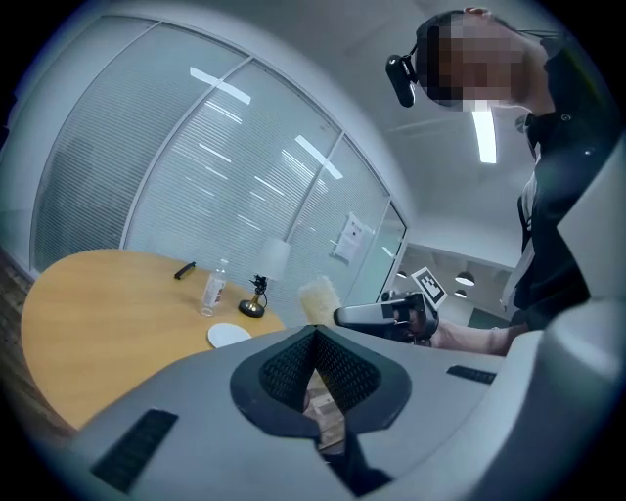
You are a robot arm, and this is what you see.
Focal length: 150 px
point <353, 150> z distance from camera ... 1.4 m
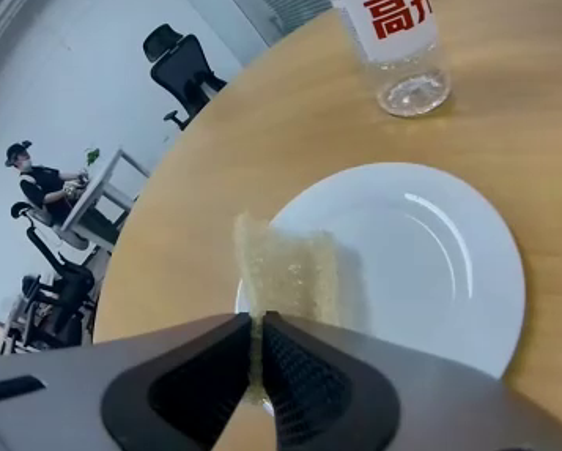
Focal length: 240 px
point <447, 303> z distance from camera ... 0.1 m
